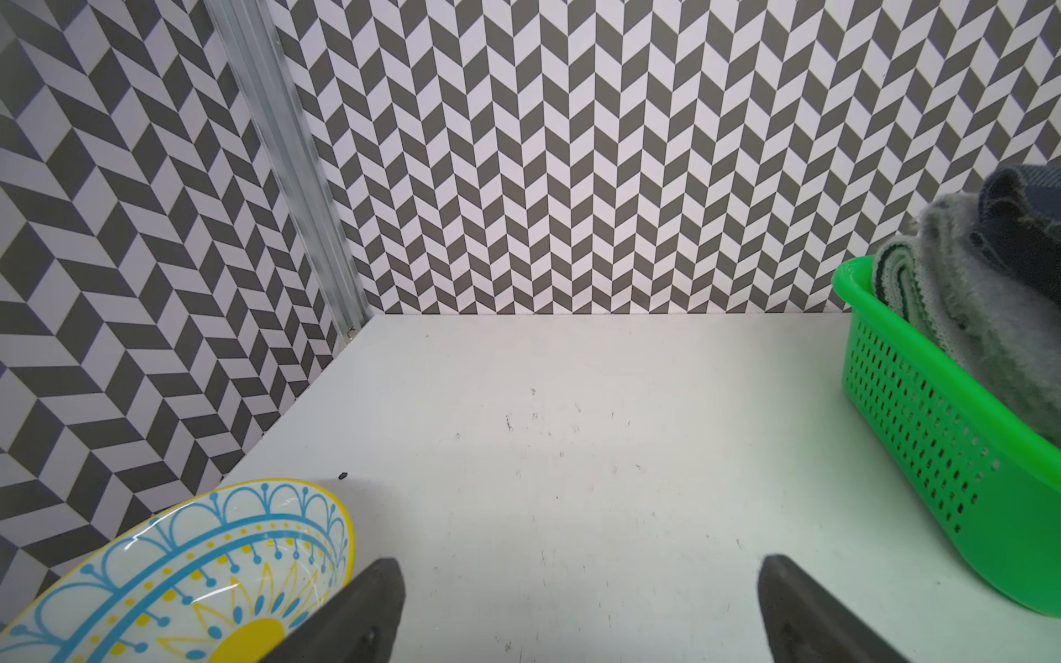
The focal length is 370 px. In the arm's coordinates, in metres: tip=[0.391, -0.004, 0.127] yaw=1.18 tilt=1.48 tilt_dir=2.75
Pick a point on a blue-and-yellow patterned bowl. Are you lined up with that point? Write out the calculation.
Blue-and-yellow patterned bowl: at (190, 573)
Spot straight below the gripper: below the picture
Offset right in the picture ≈ -0.186 m
Offset up in the picture ≈ 0.048 m
Picture right, in the arm's axes = (cos(yaw), sin(yaw)) = (cos(1.18), sin(1.18)) = (0.381, 0.925)
Picture up, in the arm's axes = (-sin(yaw), cos(yaw)) = (-0.925, 0.381)
Move = offset right · picture right + offset up · picture up = -0.186 · (0.381, 0.925) + 0.048 · (-0.925, 0.381) = (-0.115, -0.154) m
Goal = tip + move = (0.391, -0.004) + (-0.115, -0.154) = (0.276, -0.158) m
Distance to move = √((-0.115)² + (-0.154)²) = 0.192 m
Lined up (within 0.02 m)? 0.192 ≥ 0.02, so no
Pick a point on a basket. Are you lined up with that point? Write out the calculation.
Basket: at (931, 414)
Spot straight below the gripper: below the picture
Offset right in the picture ≈ 0.233 m
Offset up in the picture ≈ 0.111 m
Picture right, in the arm's axes = (cos(yaw), sin(yaw)) = (cos(1.18), sin(1.18)) = (0.381, 0.925)
Picture up, in the arm's axes = (-sin(yaw), cos(yaw)) = (-0.925, 0.381)
Move = offset right · picture right + offset up · picture up = 0.233 · (0.381, 0.925) + 0.111 · (-0.925, 0.381) = (-0.014, 0.258) m
Goal = tip + move = (0.391, -0.004) + (-0.014, 0.258) = (0.377, 0.254) m
Distance to move = √((-0.014)² + 0.258²) = 0.258 m
Lined up (within 0.02 m)? 0.258 ≥ 0.02, so no
